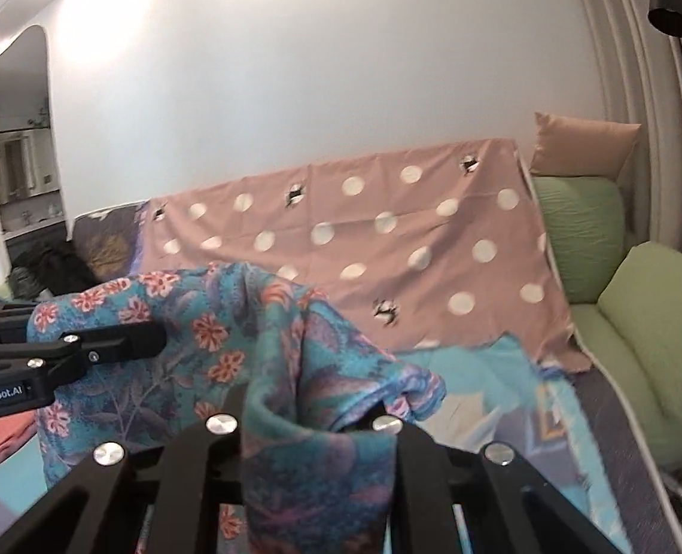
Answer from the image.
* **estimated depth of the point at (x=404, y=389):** 4.4 in
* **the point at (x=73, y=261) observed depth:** 49.7 in
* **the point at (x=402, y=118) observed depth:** 48.4 in
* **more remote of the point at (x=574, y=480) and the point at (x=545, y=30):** the point at (x=545, y=30)
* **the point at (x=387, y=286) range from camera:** 39.8 in
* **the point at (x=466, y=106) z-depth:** 46.2 in
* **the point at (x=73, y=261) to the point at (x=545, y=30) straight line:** 84.4 in
